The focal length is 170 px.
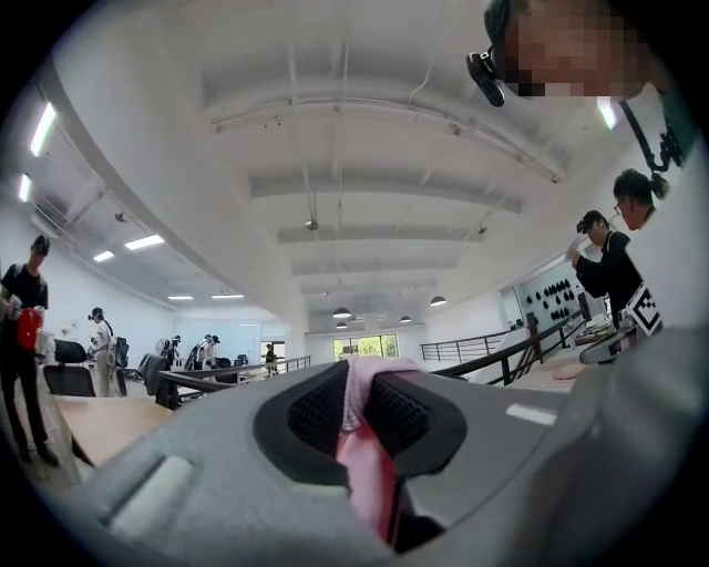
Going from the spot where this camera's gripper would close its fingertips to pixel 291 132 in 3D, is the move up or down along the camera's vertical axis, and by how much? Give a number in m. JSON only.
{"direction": "up", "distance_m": 2.000}

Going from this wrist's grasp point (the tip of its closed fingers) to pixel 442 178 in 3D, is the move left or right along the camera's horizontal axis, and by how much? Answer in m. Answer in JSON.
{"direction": "right", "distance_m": 1.642}

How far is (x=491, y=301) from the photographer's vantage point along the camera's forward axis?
4.622 m

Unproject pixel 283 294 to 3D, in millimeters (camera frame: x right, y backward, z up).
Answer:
(-1984, -4455, -374)

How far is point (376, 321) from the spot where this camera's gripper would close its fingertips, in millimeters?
7952

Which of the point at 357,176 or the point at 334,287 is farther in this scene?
the point at 334,287

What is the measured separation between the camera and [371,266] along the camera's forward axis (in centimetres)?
564.3

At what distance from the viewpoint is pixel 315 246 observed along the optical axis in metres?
4.421

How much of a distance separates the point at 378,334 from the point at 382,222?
5.542 m

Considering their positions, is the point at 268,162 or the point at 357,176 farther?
the point at 357,176

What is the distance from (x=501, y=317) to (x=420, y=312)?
4120mm

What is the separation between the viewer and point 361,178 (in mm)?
2604

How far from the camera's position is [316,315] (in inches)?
303.98

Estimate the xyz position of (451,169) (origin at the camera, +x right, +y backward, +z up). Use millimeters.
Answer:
(1746, -2429, 1992)

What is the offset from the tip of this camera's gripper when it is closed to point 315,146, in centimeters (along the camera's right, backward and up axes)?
(-55.5, -184.1, 194.2)

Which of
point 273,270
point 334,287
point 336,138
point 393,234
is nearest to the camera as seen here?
point 336,138

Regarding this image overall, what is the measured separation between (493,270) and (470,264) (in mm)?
998

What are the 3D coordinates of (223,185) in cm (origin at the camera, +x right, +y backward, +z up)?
(-174.1, -170.9, 127.0)

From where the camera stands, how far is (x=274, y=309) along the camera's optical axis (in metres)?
3.786

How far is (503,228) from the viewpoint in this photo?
3863 mm

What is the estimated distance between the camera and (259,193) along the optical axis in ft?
7.883

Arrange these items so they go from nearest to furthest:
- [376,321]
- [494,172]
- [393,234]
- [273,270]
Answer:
1. [494,172]
2. [273,270]
3. [393,234]
4. [376,321]

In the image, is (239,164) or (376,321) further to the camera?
(376,321)

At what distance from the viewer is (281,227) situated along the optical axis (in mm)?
3614

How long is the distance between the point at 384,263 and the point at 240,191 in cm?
464.0

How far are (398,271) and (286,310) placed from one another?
4.085 meters

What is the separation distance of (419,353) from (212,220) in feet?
28.791
